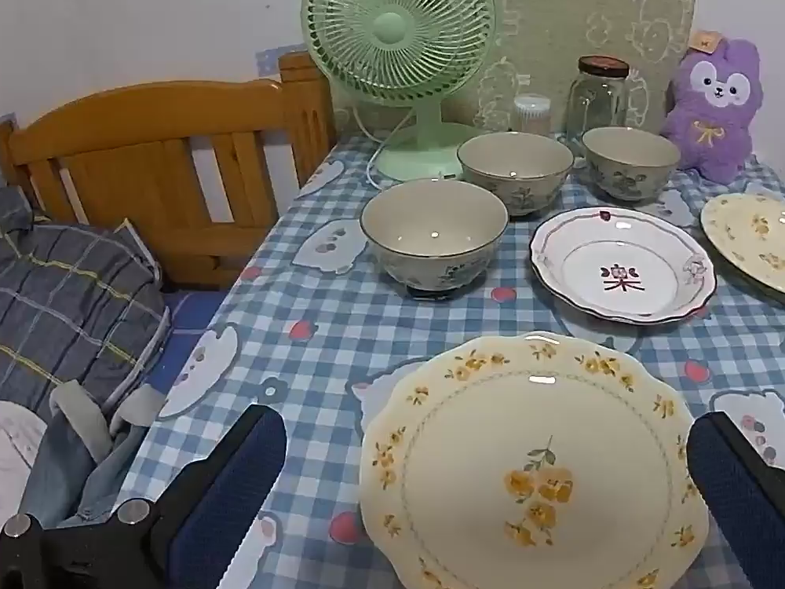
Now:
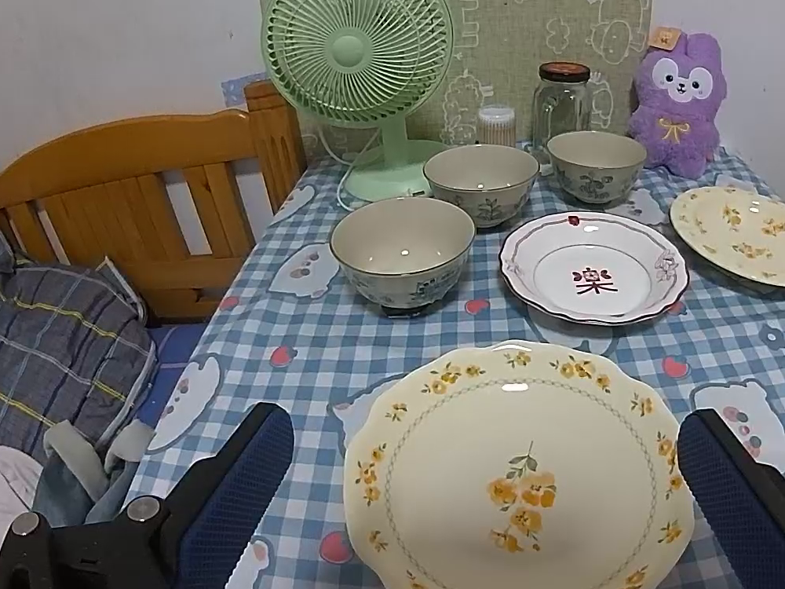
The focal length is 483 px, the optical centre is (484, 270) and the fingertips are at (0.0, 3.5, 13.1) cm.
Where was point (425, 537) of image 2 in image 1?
[438, 524]
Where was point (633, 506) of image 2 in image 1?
[649, 508]
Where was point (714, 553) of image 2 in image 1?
[724, 560]
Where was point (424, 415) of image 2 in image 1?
[445, 400]
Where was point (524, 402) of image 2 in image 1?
[547, 395]
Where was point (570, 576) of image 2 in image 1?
[581, 573]
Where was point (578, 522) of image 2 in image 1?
[593, 520]
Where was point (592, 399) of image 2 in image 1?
[614, 397]
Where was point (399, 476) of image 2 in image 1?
[416, 460]
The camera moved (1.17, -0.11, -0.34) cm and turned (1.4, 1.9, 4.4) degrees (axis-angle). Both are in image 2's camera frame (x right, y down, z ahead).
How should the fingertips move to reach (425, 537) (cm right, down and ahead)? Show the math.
In image 1: (438, 524)
Lens distortion: too large to triangulate
Estimated depth ≈ 25.4 cm
Right of the camera ≈ -3.5 cm
Down from the camera ≈ 15.8 cm
Offset = (right, down, depth) - fingertips = (-3.5, 15.8, 25.4) - (0.0, 3.5, 13.1) = (-3.5, 12.3, 12.3) cm
Is that point where the fingertips would close? no
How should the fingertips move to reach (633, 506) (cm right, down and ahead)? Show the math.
In image 1: (649, 508)
Lens distortion: too large to triangulate
Estimated depth ≈ 26.4 cm
Right of the camera ≈ 9.3 cm
Down from the camera ≈ 14.6 cm
Offset = (right, down, depth) - fingertips = (9.3, 14.6, 26.4) - (0.0, 3.5, 13.1) = (9.3, 11.1, 13.3) cm
Is that point where the fingertips would close? no
